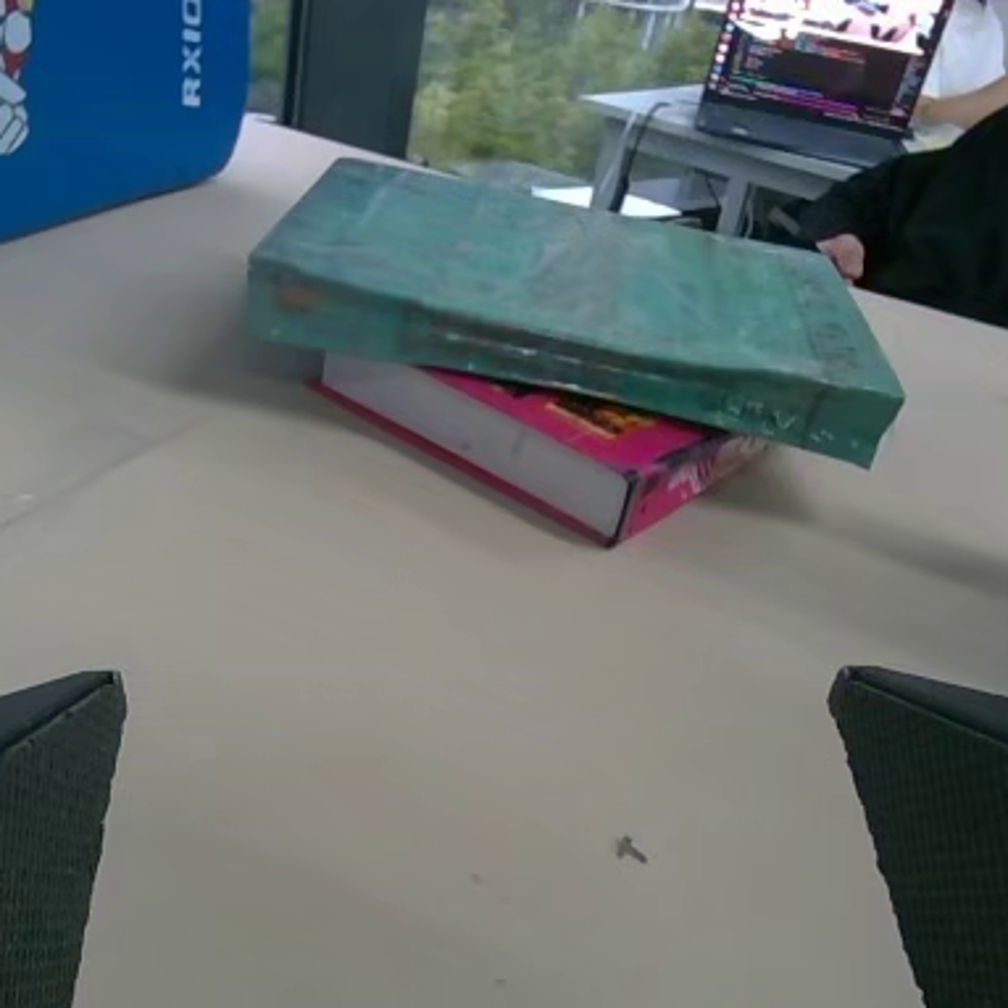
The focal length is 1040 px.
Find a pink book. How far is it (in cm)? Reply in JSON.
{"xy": [609, 469], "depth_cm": 32.9}
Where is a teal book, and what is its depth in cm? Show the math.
Position in the image: (393, 264)
Edges: (266, 238), (894, 371)
Apparent size = sqrt((894 - 266)**2 + (371 - 238)**2) = 642 px
Physical size ~ 22.6 cm
Distance = focal length * physical size / apparent size = 1040 * 22.6 / 642 = 36.6 cm
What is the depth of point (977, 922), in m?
0.079
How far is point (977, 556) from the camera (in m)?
0.372
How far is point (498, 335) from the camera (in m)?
0.354
